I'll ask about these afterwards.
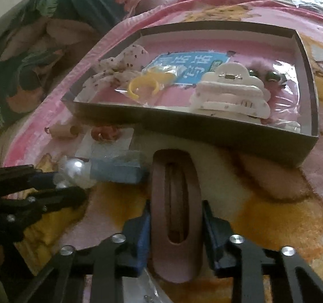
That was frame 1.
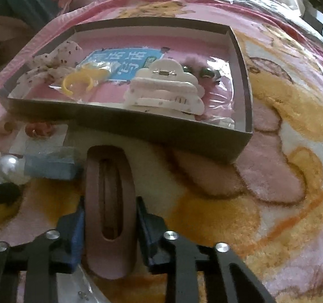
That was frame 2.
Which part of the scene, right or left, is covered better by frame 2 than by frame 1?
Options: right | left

right

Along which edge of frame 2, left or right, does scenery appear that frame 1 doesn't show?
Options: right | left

right

